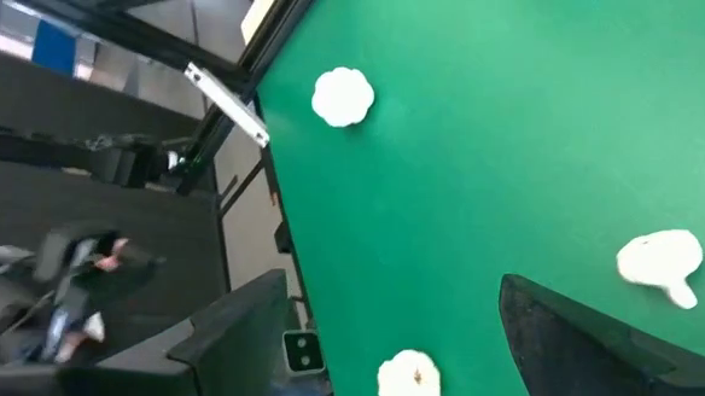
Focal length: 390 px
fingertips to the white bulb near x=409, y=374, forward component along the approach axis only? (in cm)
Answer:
About 12.9 centimetres.
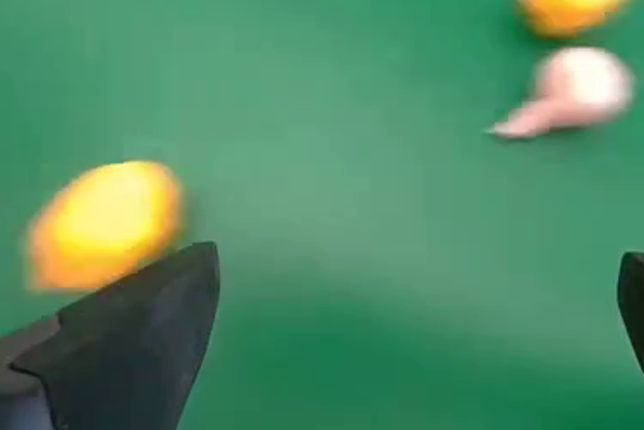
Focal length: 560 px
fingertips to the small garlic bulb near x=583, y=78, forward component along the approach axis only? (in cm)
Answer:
About 21.9 centimetres.
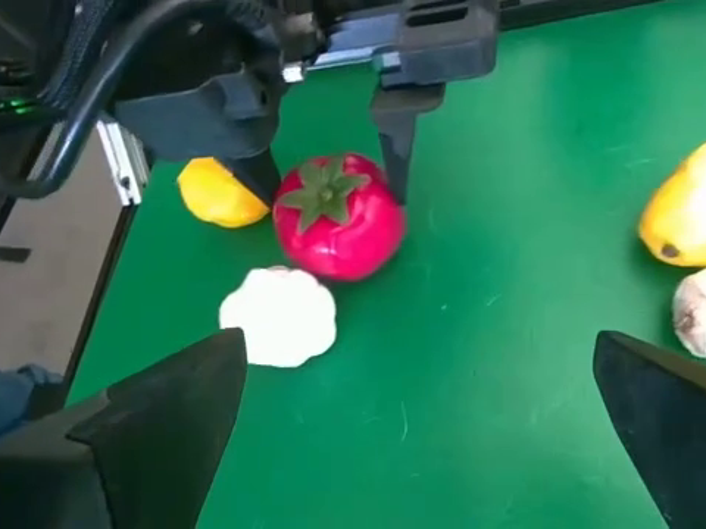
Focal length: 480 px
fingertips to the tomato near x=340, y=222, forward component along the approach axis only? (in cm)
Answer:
About 13.0 centimetres.
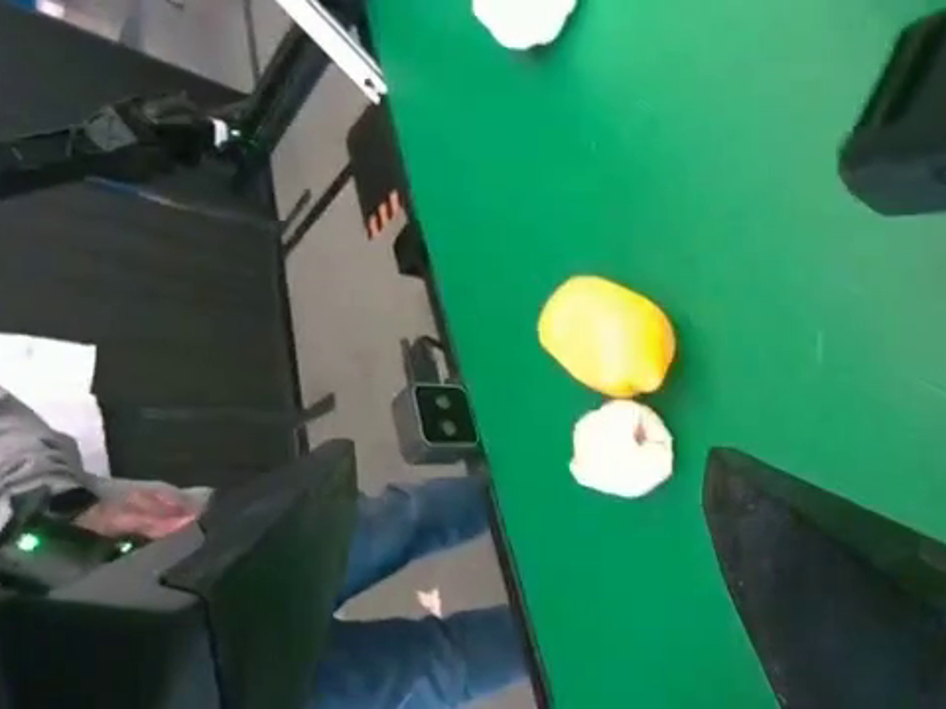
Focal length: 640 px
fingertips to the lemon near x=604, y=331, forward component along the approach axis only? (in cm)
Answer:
About 18.4 centimetres.
